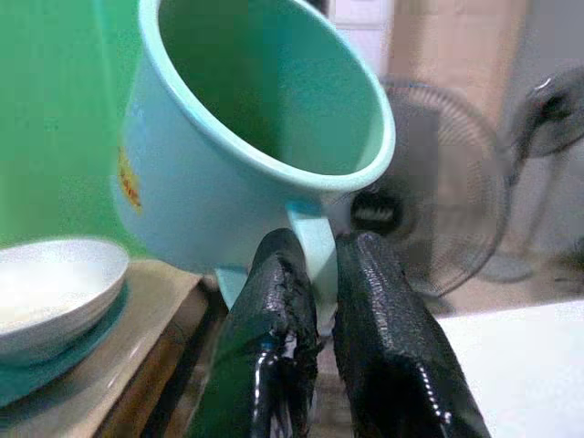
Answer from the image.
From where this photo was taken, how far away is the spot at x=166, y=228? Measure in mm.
125 millimeters
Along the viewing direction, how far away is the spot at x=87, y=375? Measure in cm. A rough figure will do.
30 centimeters
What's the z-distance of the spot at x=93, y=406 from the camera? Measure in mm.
276 millimeters
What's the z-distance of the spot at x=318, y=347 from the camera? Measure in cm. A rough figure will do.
7 centimeters
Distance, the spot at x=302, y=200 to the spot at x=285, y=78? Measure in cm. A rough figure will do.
8 centimeters
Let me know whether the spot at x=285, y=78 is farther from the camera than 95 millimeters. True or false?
true
